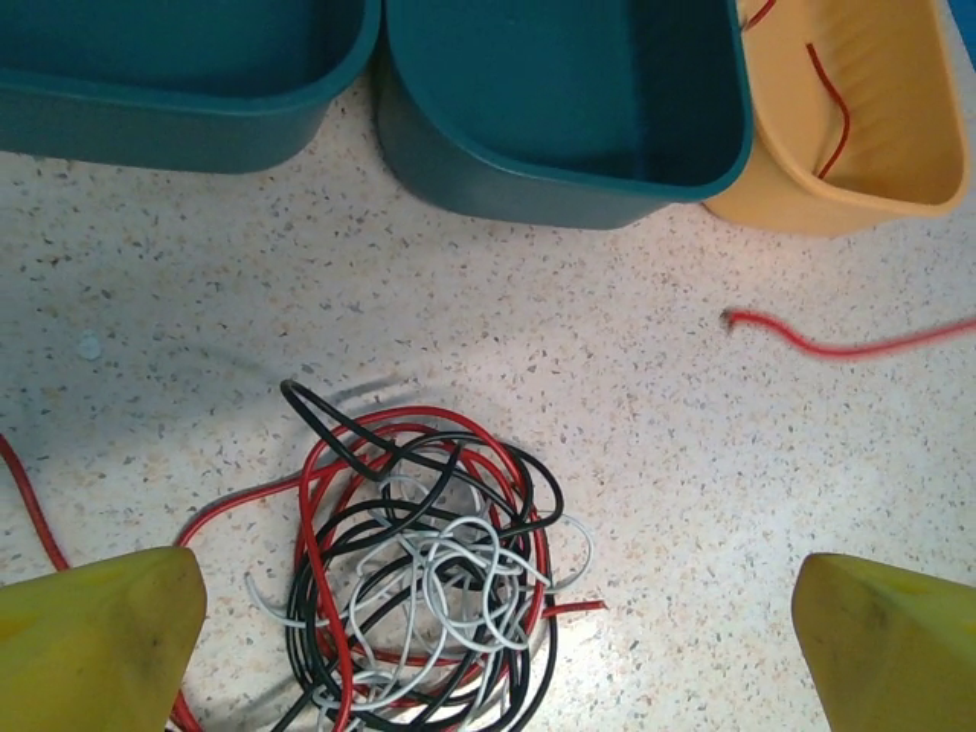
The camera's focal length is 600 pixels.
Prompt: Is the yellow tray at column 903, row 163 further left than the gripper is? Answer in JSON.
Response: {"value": false}

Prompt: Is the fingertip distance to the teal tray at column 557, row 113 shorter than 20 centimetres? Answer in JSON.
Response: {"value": false}

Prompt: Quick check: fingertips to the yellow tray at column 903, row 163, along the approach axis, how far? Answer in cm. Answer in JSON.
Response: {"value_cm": 30.4}

